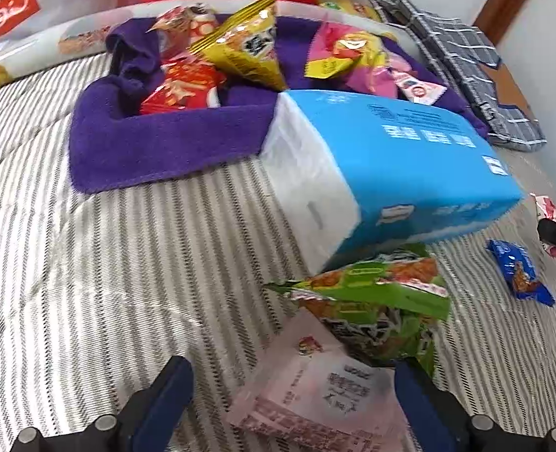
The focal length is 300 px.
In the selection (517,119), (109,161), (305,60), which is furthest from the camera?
(517,119)

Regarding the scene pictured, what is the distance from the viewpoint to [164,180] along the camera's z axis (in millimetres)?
169

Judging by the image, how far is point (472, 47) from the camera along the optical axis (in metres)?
0.41

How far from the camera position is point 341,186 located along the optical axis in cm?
11.6

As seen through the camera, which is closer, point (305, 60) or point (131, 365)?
point (131, 365)

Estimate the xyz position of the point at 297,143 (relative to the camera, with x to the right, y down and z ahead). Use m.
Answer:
(0.009, -0.040, 0.143)

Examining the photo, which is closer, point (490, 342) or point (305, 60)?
point (490, 342)

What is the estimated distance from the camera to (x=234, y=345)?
0.12 metres

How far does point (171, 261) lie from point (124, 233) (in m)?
0.03

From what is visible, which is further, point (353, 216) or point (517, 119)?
point (517, 119)

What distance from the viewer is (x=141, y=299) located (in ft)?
0.42

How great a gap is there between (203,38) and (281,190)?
127 millimetres

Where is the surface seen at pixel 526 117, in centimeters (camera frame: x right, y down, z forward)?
(42.5, -21.9, 37.7)

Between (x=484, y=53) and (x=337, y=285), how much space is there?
1.977 ft

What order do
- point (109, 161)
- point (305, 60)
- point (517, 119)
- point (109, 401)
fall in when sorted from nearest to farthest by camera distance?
point (109, 401) < point (109, 161) < point (305, 60) < point (517, 119)

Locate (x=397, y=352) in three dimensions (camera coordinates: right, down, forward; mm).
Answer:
(50, 52, 111)

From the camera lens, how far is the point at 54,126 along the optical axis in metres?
0.18

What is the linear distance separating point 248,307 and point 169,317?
3.7cm

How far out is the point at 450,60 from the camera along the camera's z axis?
314mm

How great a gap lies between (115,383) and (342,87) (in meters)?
0.28

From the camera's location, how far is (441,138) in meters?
0.15

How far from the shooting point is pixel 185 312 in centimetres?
12.8

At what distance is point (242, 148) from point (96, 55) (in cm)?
25.1
